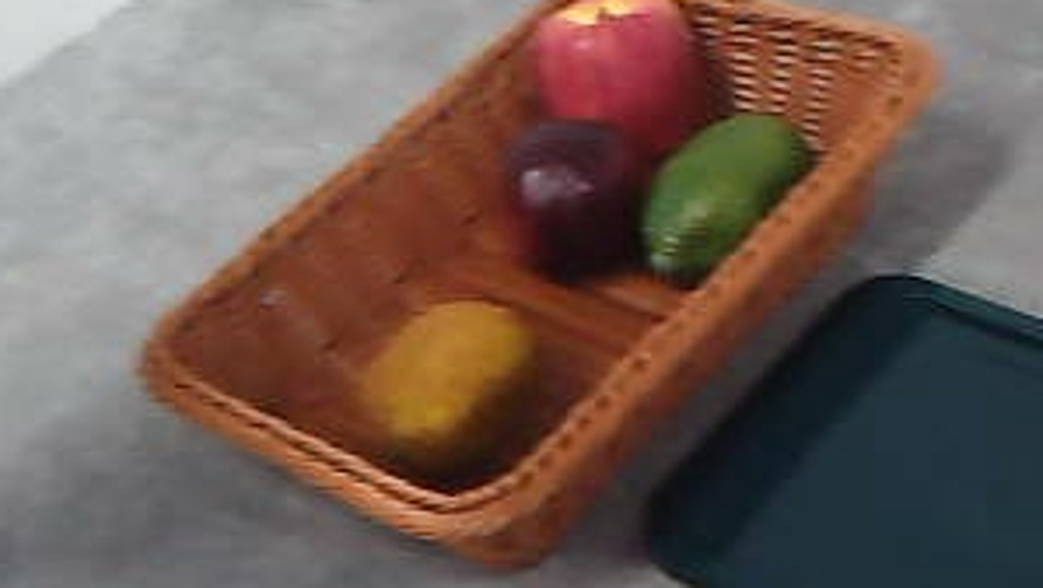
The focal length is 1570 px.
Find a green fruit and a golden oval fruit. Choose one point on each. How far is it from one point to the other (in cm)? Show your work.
Green fruit: at (726, 194), depth ~ 58.2 cm
Golden oval fruit: at (446, 386), depth ~ 54.5 cm
Gap across the image ~ 12.3 cm
Depth gap = 58.2 - 54.5 = 3.7 cm
Distance = sqrt(gap across the image**2 + depth gap**2) = sqrt(12.3**2 + 3.7**2) = 12.8 cm
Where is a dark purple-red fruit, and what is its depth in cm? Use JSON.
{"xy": [579, 183], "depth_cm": 59.8}
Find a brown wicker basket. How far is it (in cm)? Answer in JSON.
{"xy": [299, 330], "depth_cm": 62.2}
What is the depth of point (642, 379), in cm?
52.0
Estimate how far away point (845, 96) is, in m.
0.64
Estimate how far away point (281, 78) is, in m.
0.81
